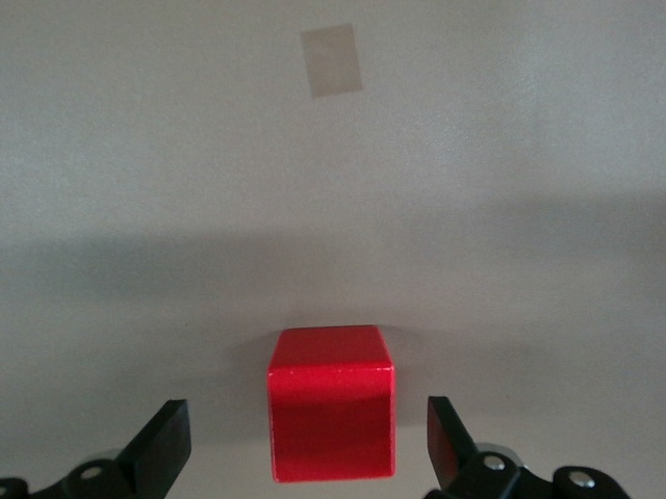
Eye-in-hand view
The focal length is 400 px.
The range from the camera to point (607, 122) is 188mm.
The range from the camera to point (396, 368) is 201mm.
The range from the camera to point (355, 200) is 190mm.
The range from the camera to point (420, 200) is 190mm.
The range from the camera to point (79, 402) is 199mm.
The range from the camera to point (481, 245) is 194mm.
